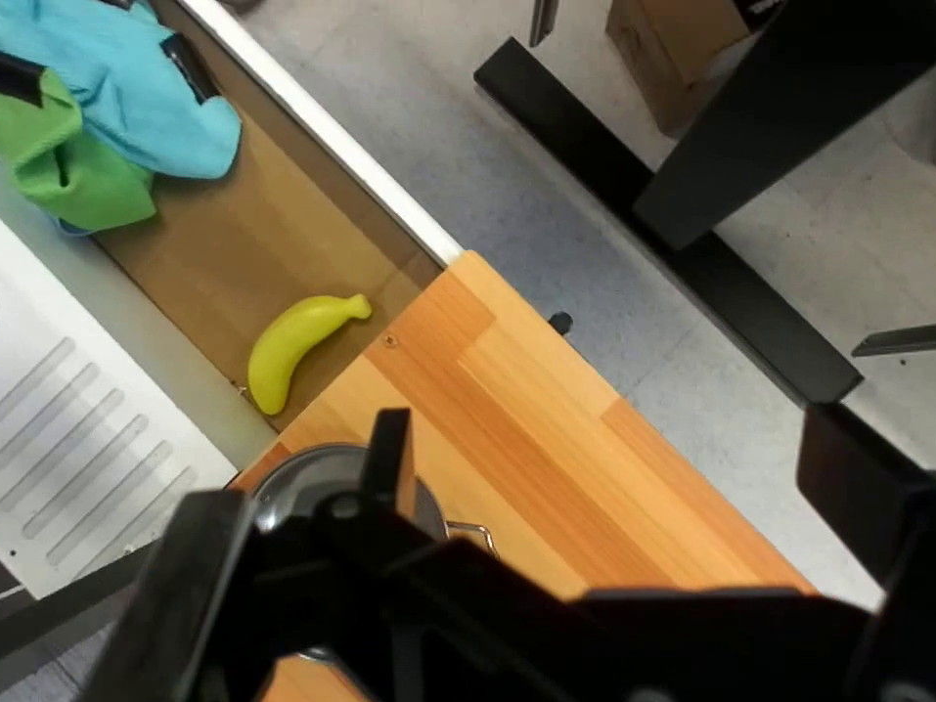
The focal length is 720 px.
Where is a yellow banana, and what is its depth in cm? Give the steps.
Location: (292, 344)
Edges: (250, 395), (342, 297)
Size in the image = sqrt((342 - 250)^2 + (395 - 297)^2) = 134 px
True size: about 8.4 cm
Depth = focal length * true size / size in the image = 720 * 8.4 / 134 = 45.1 cm
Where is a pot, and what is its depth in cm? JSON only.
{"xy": [306, 475], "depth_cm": 34.8}
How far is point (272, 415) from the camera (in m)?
0.46
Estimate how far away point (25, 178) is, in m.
0.38
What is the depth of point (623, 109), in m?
1.03
